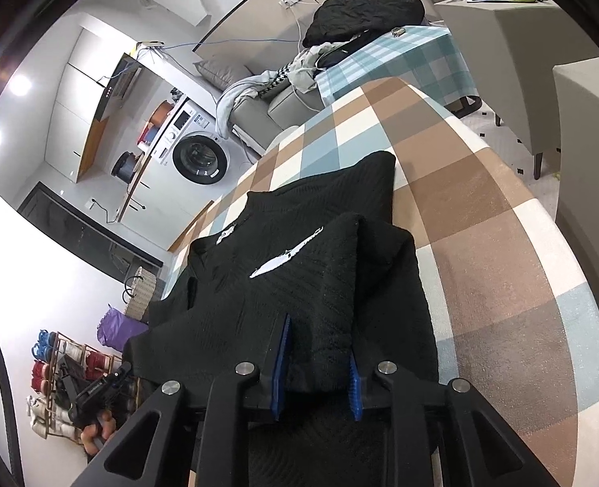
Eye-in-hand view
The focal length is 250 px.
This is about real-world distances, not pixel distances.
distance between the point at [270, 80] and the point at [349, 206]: 166.8 centimetres
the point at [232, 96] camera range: 141.2 centimetres
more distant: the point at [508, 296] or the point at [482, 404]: the point at [508, 296]
